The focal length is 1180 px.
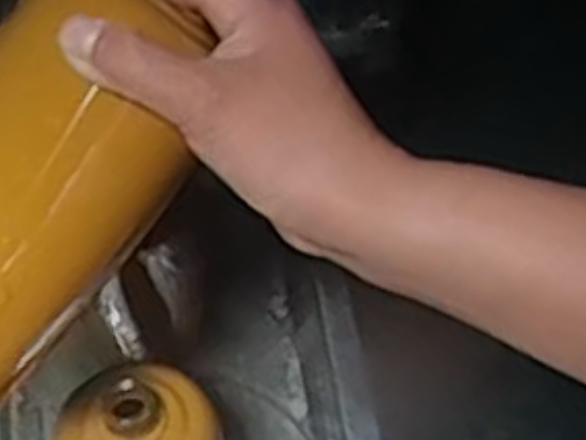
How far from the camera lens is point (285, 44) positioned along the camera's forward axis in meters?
0.40

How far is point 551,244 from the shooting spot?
37.6 cm

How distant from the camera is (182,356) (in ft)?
2.41

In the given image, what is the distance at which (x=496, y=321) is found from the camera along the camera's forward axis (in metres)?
0.39

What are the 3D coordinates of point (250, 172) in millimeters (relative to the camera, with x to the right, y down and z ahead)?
(-14, -16, 390)

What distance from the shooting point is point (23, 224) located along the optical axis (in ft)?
1.33

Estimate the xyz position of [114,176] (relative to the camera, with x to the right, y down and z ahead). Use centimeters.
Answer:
(-6.1, -1.5, 40.4)

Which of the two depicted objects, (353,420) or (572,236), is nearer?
(572,236)

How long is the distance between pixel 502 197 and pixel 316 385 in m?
0.41

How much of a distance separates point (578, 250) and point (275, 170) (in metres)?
0.10

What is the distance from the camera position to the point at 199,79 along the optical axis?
38.0cm

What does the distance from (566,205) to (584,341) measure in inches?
1.80

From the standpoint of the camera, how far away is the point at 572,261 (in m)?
0.38

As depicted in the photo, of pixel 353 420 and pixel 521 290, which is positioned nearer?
pixel 521 290

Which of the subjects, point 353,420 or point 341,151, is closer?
point 341,151

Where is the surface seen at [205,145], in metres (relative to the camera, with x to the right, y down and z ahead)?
(-0.029, -0.024, 0.389)

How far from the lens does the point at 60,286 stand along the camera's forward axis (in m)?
0.42

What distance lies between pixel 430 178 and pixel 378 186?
0.02 metres

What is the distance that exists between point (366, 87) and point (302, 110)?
64.9 centimetres

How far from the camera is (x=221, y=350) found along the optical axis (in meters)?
0.77

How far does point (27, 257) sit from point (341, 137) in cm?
11.6
